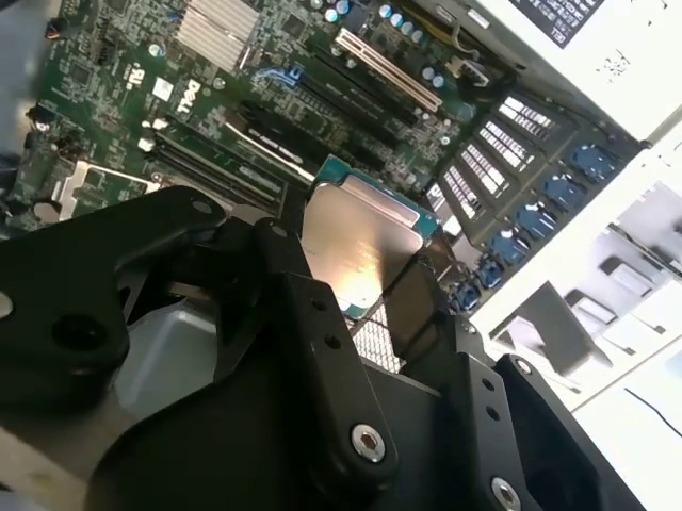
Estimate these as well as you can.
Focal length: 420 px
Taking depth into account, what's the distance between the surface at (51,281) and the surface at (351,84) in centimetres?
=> 27.6 cm.
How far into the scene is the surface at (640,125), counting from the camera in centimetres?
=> 17.9 cm.
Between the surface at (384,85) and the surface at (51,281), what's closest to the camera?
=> The surface at (51,281).
